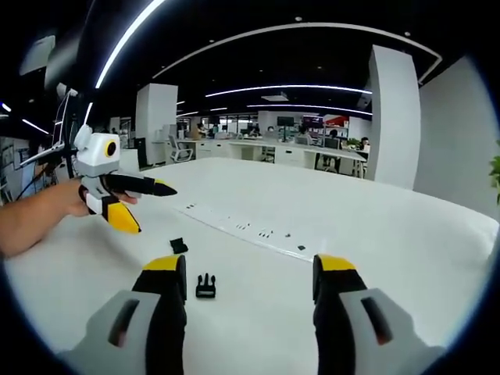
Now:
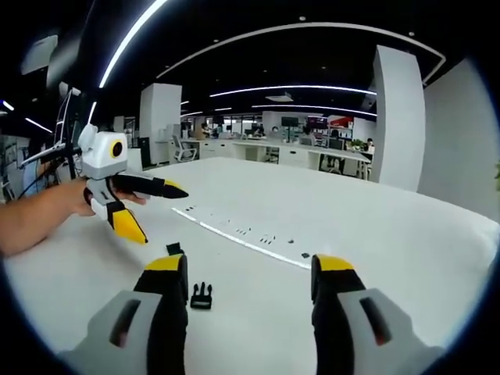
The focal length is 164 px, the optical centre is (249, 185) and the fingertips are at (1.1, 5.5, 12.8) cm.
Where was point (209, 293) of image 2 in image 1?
[212, 283]
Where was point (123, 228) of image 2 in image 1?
[119, 220]
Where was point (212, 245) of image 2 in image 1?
[213, 240]
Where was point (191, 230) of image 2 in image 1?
[192, 226]
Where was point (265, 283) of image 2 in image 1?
[265, 274]
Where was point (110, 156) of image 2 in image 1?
[105, 155]
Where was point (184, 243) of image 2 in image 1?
[186, 238]
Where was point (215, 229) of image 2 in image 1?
[215, 225]
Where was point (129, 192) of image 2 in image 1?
[121, 191]
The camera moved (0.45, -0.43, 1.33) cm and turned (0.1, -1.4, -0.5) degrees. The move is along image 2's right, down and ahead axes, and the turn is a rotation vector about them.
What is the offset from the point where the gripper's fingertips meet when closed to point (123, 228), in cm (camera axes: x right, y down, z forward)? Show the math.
Same point in image 1: (119, 220)
Lens distortion: too large to triangulate
Estimated depth ≈ 14.1 cm
Right of the camera ≈ -14.4 cm
Down from the camera ≈ 4.9 cm
Offset = (right, down, depth) − fingertips = (-14.4, 4.9, 14.1) − (1.1, 5.5, 12.8) = (-15.5, -0.6, 1.3) cm
Between the fingers? no
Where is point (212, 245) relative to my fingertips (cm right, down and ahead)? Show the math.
Same point in image 1: (213, 240)
Lens distortion: small
With the camera's turn undone = (213, 240) rotated by (-0.1, 1.4, 0.5) degrees = (217, 240)
Disparity in x = 217 − 212 = 5 px, too small to triangulate
Estimated depth ≈ 22.7 cm
Right of the camera ≈ -5.6 cm
Down from the camera ≈ 8.9 cm
Offset = (right, down, depth) − fingertips = (-5.6, 8.9, 22.7) − (1.1, 5.5, 12.8) = (-6.7, 3.4, 9.9) cm
Between the fingers? no
